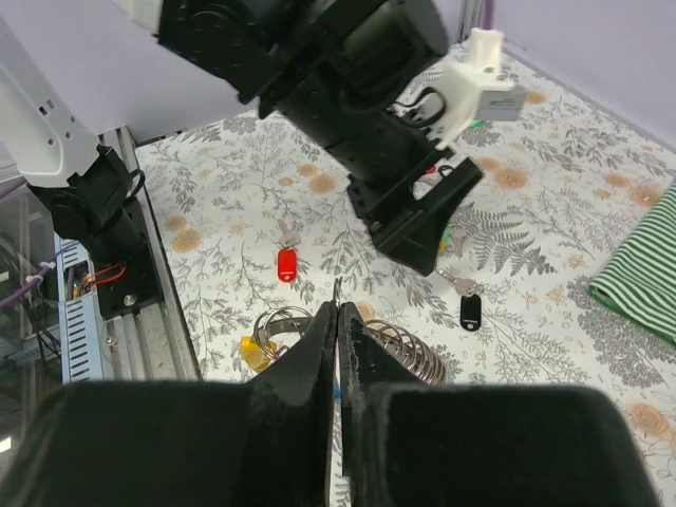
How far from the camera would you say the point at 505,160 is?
60.4 cm.
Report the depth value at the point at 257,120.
70.7 cm.
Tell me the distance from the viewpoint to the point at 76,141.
39.7 cm.
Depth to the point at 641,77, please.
62.0 cm.
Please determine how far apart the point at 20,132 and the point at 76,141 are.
4.6 cm.
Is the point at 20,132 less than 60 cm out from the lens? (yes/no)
Yes.
